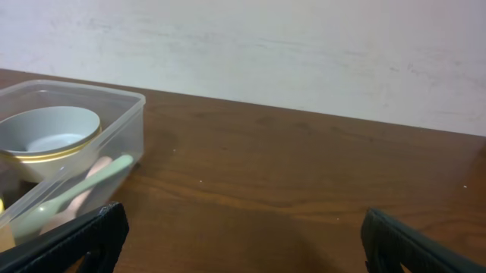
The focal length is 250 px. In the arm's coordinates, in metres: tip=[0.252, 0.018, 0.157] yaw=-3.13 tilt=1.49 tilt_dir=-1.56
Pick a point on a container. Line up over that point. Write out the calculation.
Container: at (117, 105)
Where the gripper would land: below the image
Error right in the image: about -0.181 m
Error up in the image: about 0.267 m
Image right, in the arm's axes = (cos(yaw), sin(yaw)) = (cos(-3.13), sin(-3.13)) = (-1.000, -0.012)
Image up, in the arm's axes = (-sin(yaw), cos(yaw)) = (0.012, -1.000)
Move = error right * image right + error up * image up = -0.181 * (-1.000, -0.012) + 0.267 * (0.012, -1.000) = (0.184, -0.265) m
Target = tip + move = (0.252, 0.018) + (0.184, -0.265) = (0.436, -0.247) m
Length of the move = sqrt(0.184^2 + (-0.265)^2) = 0.323 m
Lined up to begin with (within 0.02 m)? 0.323 >= 0.02, so no
